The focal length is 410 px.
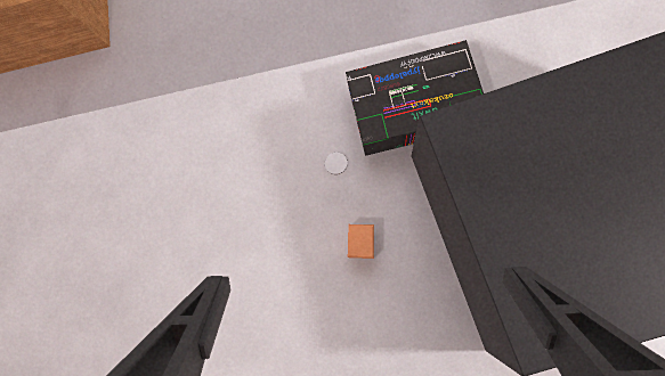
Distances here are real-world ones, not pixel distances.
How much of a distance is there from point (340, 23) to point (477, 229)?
4.488ft

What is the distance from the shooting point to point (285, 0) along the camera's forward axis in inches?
60.18

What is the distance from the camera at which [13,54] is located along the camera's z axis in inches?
59.99

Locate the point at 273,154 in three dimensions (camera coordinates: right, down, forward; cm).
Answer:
(-5.7, -3.2, 38.9)

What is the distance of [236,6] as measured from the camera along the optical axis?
155.1 centimetres

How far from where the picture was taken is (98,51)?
5.205 feet

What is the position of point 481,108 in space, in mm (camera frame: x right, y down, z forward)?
(100, -53, 276)

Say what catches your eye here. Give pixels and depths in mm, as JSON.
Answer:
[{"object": "coin", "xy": [335, 163], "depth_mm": 377}, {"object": "block", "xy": [361, 240], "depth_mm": 342}, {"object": "box", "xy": [603, 201], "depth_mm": 253}]

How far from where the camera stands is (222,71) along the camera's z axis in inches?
58.92

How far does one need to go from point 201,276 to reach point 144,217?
0.084m

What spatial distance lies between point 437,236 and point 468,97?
12.0 cm

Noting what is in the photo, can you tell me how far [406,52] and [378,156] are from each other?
0.106 m

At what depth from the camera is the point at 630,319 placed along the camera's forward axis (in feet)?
0.778

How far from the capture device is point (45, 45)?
4.944 ft

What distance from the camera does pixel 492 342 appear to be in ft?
0.954
